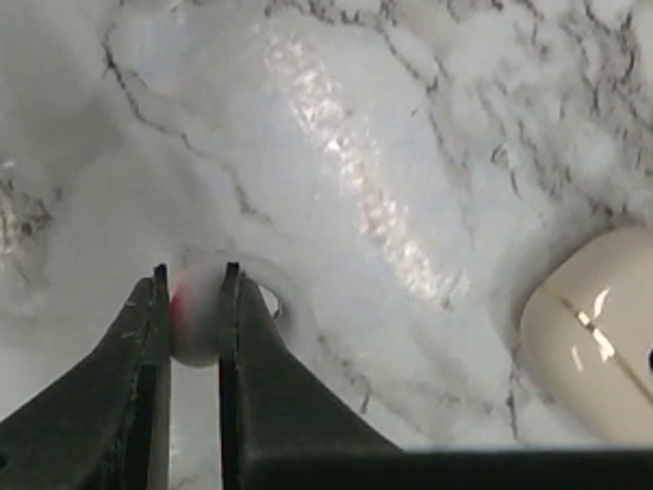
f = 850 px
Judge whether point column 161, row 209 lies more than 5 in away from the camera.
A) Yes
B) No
A
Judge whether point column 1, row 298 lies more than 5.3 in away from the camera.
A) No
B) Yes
B
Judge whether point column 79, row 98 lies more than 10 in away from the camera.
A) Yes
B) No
B
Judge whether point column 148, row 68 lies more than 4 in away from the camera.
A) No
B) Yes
B
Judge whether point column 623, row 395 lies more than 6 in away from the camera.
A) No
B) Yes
B
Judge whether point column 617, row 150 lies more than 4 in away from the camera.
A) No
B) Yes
B
